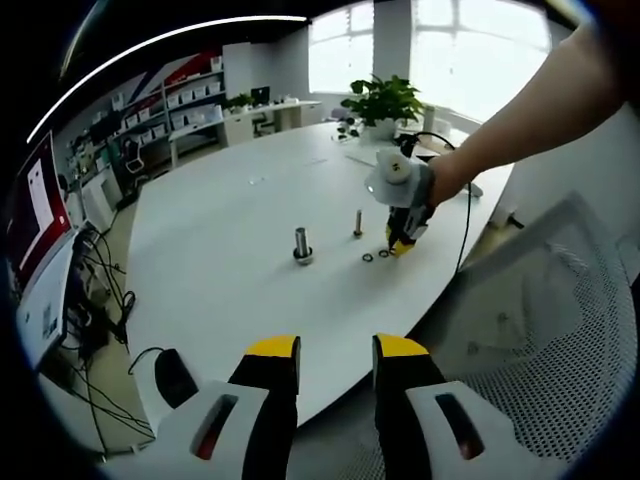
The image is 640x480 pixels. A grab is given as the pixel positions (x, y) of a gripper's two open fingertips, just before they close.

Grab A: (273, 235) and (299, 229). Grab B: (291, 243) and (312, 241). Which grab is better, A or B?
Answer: B

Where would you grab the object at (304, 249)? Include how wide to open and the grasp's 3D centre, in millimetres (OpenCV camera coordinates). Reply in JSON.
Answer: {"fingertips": [[291, 249], [314, 244]], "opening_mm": 40, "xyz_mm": [-51, 6, 352]}

